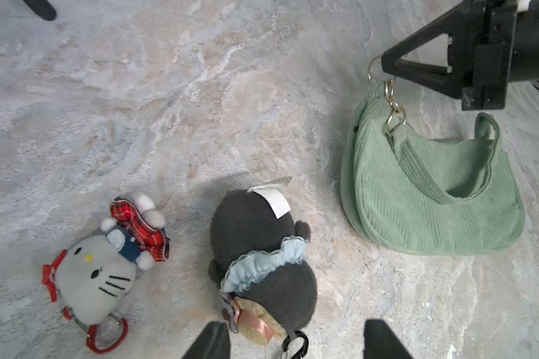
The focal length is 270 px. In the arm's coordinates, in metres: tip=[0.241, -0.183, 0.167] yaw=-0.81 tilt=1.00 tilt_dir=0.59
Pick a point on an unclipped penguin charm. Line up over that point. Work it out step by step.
Unclipped penguin charm: at (265, 289)
Going straight down, the gripper lands at: (254, 338)
Offset right in the picture: about 0.005 m
Offset up in the picture: about 0.028 m
Picture right, in the arm's axes = (cos(yaw), sin(yaw)) = (cos(-0.81), sin(-0.81)) = (0.689, -0.724)
Picture up, in the arm's axes = (-sin(yaw), cos(yaw)) = (0.724, 0.689)
Move = offset right * picture right + offset up * picture up = 0.005 * (0.689, -0.724) + 0.028 * (0.724, 0.689) = (0.024, 0.016) m
Target = tip + move = (0.241, -0.183) + (0.024, 0.016) = (0.265, -0.167) m
Length of the move = sqrt(0.024^2 + 0.016^2) = 0.029 m
Already lined up (within 0.02 m)? 0.029 >= 0.02, so no
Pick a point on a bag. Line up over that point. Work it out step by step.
Bag: at (428, 202)
Going straight down, the gripper lands at: (254, 338)
Offset right in the picture: about 0.193 m
Offset up in the picture: about 0.129 m
Picture right, in the arm's axes = (cos(yaw), sin(yaw)) = (cos(-0.81), sin(-0.81)) = (0.689, -0.724)
Picture up, in the arm's axes = (-sin(yaw), cos(yaw)) = (0.724, 0.689)
Move = offset right * picture right + offset up * picture up = 0.193 * (0.689, -0.724) + 0.129 * (0.724, 0.689) = (0.226, -0.051) m
Target = tip + move = (0.241, -0.183) + (0.226, -0.051) = (0.467, -0.234) m
Length of the move = sqrt(0.226^2 + (-0.051)^2) = 0.232 m
Already lined up (within 0.02 m)? 0.232 >= 0.02, so no
